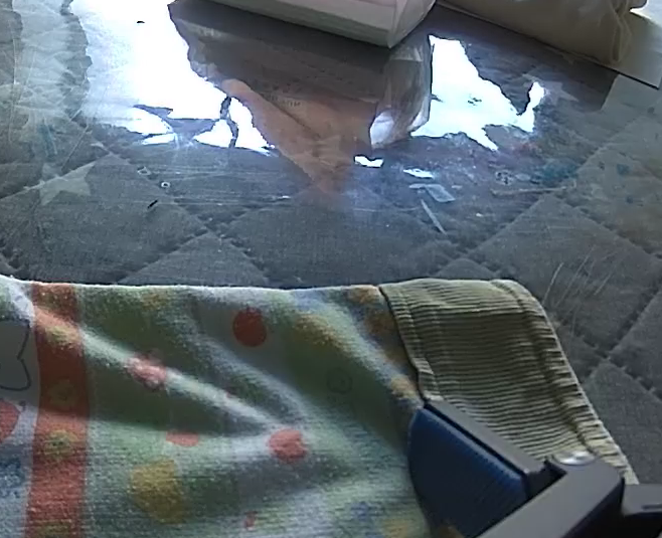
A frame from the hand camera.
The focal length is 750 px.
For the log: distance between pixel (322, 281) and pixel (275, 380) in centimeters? About 4.2 centimeters.
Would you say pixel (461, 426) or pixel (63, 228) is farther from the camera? Pixel (63, 228).
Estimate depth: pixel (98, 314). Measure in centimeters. About 17.2 centimeters.
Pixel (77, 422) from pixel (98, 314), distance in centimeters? About 3.1 centimeters.
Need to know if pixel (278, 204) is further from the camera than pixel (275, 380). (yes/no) Yes.
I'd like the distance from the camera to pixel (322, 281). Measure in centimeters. About 20.2 centimeters.
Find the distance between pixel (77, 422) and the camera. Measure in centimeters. About 15.0 centimeters.
